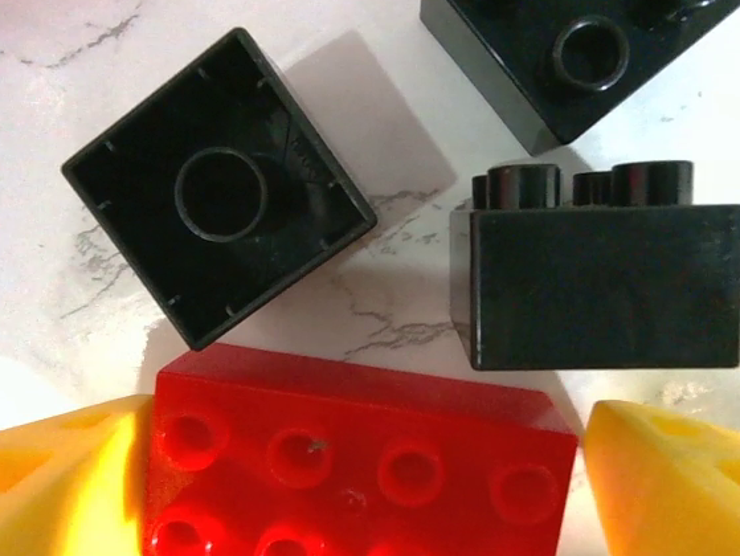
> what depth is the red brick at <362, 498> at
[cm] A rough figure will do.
8 cm, roughly.
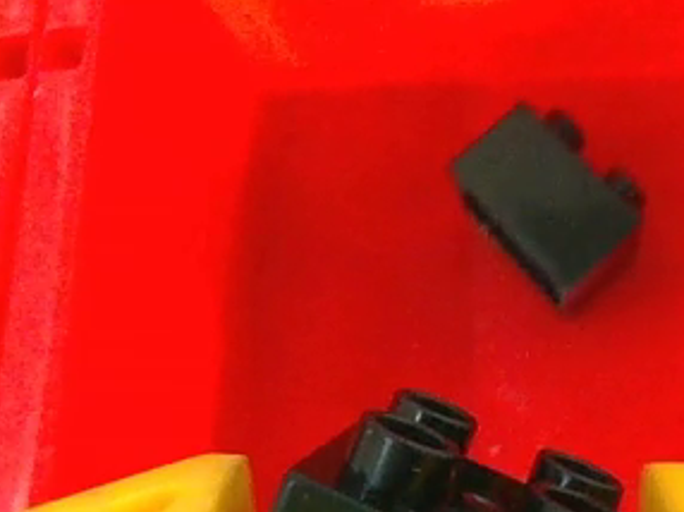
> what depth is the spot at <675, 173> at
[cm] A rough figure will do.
19 cm, roughly.
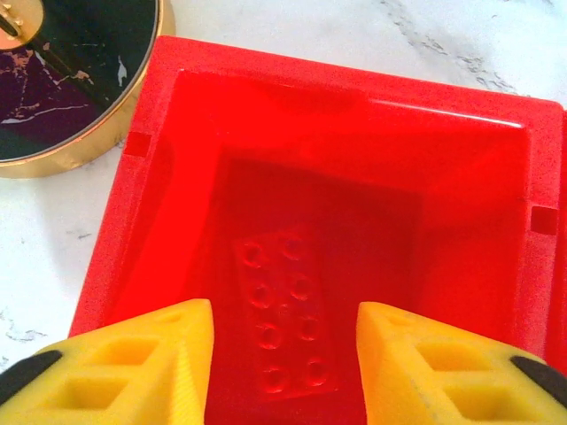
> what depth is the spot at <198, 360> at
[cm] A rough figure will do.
8 cm, roughly.
